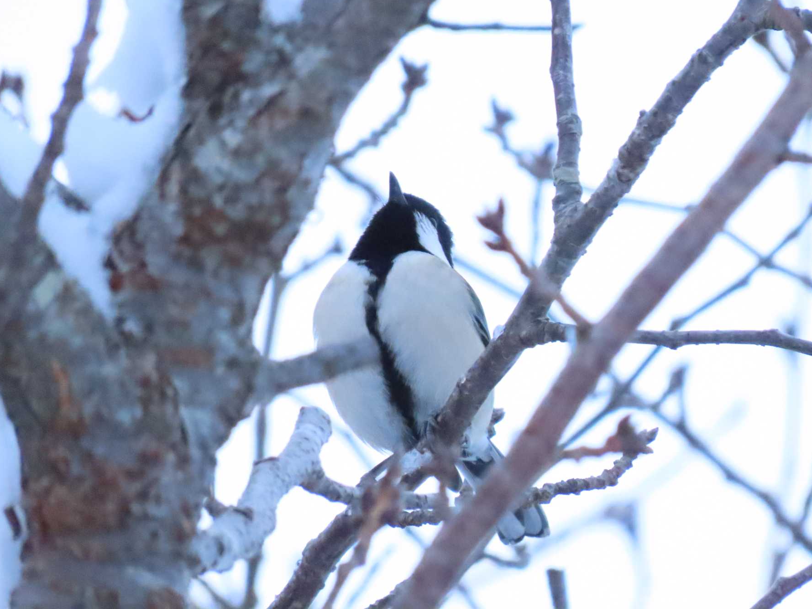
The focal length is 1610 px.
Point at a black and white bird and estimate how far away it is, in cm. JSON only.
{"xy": [411, 339], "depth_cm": 47.2}
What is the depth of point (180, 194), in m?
0.282
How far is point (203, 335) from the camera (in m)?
0.282
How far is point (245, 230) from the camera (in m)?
0.283
